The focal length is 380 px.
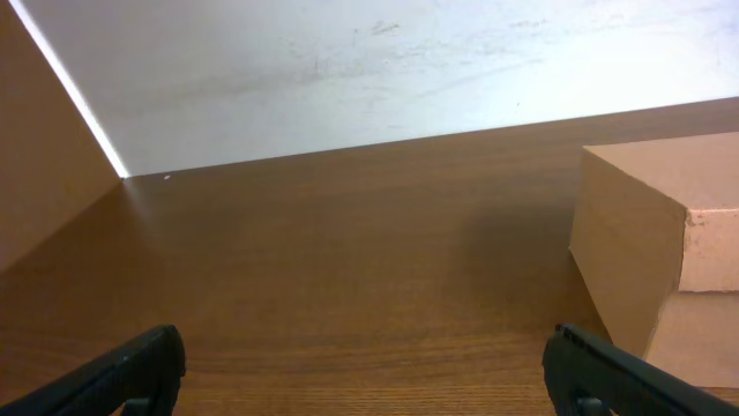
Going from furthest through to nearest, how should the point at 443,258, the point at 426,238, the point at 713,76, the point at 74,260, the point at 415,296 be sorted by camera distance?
1. the point at 713,76
2. the point at 74,260
3. the point at 426,238
4. the point at 443,258
5. the point at 415,296

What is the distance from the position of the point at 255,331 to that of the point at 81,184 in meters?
0.500

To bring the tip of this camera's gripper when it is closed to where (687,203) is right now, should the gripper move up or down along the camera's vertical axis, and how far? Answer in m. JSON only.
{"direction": "up", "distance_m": 0.036}

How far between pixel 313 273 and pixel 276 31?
1.225 ft

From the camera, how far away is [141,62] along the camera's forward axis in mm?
585

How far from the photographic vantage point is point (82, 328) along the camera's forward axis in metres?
0.365

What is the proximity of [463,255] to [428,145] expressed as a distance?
26.8cm

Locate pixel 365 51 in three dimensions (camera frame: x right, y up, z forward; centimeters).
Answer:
(-0.8, 23.2, 55.1)

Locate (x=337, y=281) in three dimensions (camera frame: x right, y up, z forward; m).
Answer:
(-0.032, -0.069, 0.359)

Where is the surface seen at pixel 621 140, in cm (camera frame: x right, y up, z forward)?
(33.1, 9.0, 49.0)

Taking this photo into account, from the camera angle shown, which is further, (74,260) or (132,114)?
(132,114)

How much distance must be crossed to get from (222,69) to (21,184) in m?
0.326

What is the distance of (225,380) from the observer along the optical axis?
11.26 inches

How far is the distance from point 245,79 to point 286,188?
196mm

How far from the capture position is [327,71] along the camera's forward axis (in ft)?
1.867

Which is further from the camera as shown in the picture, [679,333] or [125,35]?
[125,35]

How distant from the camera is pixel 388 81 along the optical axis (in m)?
0.570

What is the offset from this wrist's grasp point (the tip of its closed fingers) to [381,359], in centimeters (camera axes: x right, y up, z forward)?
(0.9, -7.9, 18.4)

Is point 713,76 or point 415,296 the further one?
point 713,76

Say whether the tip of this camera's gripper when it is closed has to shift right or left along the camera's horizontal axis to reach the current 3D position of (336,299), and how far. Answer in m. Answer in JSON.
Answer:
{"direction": "left", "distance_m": 0.030}

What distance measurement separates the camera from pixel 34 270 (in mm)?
475

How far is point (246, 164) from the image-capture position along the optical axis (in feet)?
2.131

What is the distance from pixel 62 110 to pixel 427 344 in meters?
0.678

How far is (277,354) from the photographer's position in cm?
29.9

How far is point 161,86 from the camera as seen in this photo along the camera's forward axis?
0.603 meters

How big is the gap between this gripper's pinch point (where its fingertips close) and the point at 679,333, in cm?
20.0

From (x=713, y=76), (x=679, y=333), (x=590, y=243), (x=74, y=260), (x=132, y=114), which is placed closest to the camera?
(x=679, y=333)
